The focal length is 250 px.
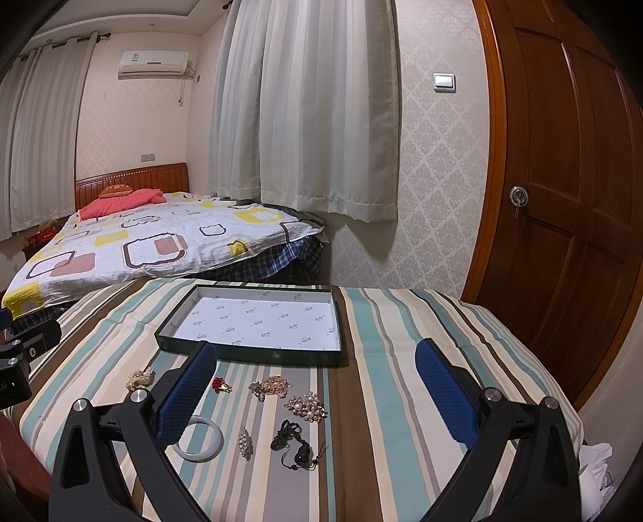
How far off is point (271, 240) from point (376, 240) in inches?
17.75

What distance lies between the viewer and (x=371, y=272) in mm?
1105

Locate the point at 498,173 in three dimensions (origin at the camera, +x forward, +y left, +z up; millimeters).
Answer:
(594, -616, 339)

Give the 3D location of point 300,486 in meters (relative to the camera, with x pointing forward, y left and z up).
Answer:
(0.196, 0.014, -0.231)

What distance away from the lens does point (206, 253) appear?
2.852 ft

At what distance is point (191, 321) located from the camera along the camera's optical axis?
46.7 cm

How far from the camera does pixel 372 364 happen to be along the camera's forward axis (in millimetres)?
387

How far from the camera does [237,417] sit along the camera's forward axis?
0.914ft

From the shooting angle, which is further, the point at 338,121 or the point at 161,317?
the point at 338,121

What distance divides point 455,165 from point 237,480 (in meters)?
1.001

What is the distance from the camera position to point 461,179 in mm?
710

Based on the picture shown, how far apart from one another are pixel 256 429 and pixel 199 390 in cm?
23.5

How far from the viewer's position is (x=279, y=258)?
1077 mm

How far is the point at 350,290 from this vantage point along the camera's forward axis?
0.673m

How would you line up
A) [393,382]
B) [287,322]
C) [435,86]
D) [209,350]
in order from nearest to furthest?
[209,350], [393,382], [287,322], [435,86]

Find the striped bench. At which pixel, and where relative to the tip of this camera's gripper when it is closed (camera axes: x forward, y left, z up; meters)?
(381,402), offset (0.184, -0.098, -0.147)

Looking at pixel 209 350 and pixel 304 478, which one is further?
pixel 304 478

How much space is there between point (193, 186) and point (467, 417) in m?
2.990
